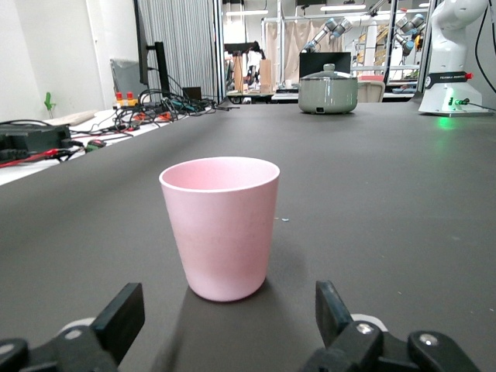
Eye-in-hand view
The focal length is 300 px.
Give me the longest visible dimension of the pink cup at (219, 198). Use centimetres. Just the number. 10.1
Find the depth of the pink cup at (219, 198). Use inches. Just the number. 6.3
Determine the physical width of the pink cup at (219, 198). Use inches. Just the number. 2.4
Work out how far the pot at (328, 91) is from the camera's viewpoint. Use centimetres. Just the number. 117.5
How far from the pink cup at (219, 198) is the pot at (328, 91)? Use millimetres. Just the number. 1133
